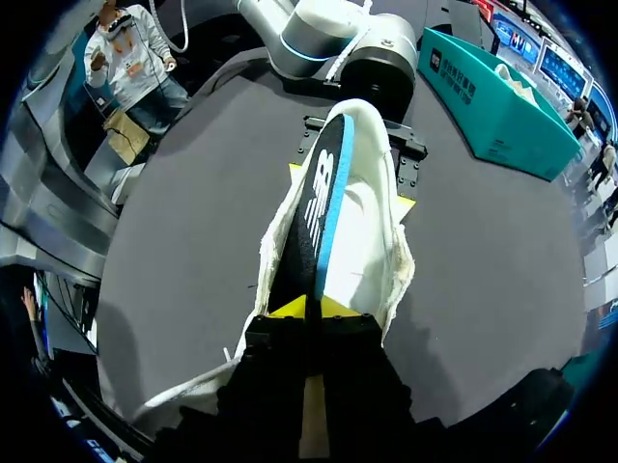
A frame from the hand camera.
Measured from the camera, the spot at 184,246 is 21.7 centimeters away.
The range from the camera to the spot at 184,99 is 94.5 centimeters.
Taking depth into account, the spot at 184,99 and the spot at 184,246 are 127.9 centimeters apart.
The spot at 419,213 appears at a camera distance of 21.2 centimeters.
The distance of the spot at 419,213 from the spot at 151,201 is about 39.1 centimeters.
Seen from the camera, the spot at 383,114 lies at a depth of 17.6 centimeters.
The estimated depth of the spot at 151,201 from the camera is 25.8 centimeters.
